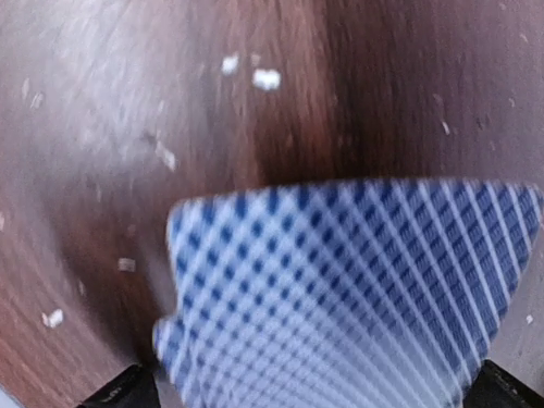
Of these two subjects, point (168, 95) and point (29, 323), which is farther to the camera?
point (29, 323)

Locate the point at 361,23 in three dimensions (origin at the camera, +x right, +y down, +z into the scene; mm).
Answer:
(16, -32, 59)

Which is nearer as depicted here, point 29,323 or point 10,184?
point 10,184

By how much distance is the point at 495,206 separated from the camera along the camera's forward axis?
0.177ft

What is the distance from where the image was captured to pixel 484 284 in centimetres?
5.9

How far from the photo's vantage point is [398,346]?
0.065 metres

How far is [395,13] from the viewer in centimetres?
5.8

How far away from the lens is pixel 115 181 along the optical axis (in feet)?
0.230

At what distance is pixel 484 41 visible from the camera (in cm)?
6.1

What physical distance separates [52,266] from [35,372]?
54 millimetres

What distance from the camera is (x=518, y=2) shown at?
57 mm

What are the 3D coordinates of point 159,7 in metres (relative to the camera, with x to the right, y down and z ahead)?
(-0.020, -0.033, 0.055)

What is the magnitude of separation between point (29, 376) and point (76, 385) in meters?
0.019

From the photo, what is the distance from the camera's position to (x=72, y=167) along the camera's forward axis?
0.068 m

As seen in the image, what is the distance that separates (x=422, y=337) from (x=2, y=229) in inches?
3.80

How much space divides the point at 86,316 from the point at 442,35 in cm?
10.6

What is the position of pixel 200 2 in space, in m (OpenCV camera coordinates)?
(-0.013, -0.034, 0.056)

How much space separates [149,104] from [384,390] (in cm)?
7.5

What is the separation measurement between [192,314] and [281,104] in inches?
1.54

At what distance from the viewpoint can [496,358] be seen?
0.118 meters

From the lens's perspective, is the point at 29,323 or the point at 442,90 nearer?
the point at 442,90
